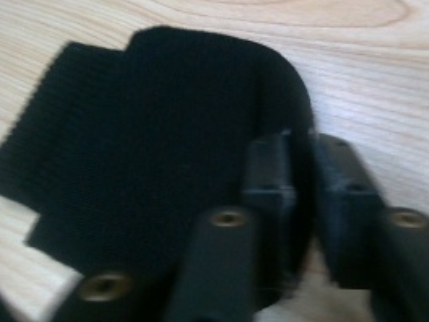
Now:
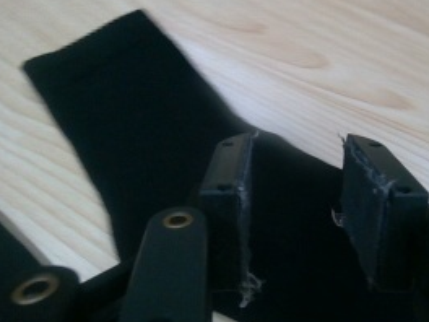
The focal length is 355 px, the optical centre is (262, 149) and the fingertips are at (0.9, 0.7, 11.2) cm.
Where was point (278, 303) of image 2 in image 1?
out of view
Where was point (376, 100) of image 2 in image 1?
out of view
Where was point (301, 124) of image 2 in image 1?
[398, 111]
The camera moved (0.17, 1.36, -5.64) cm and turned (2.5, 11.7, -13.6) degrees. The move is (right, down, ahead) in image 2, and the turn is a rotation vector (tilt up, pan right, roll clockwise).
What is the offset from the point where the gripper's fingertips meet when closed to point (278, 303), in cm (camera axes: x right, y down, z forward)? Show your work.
In image 1: out of view, so can't triangulate
Estimated depth ≈ 12.8 cm
Right of the camera = (x - centre x) · depth / focal length = (278 - 262) · 12.8 / 355 = 0.6 cm
Down from the camera = (y - centre y) · depth / focal length = (303 - 149) · 12.8 / 355 = 5.6 cm
Offset = (right, down, depth) - fingertips = (0.6, 5.6, 12.8) - (0.9, 0.7, 11.2) = (-0.3, 4.9, 1.6) cm
Between the fingers? no
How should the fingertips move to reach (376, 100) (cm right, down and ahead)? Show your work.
In image 1: out of view, so can't triangulate
Estimated depth ≈ 18.8 cm
Right of the camera = (x - centre x) · depth / focal length = (376 - 262) · 18.8 / 355 = 6.0 cm
Down from the camera = (y - centre y) · depth / focal length = (100 - 149) · 18.8 / 355 = -2.6 cm
Offset = (right, down, depth) - fingertips = (6.0, -2.6, 18.8) - (0.9, 0.7, 11.2) = (5.1, -3.3, 7.6) cm
Between the fingers? no
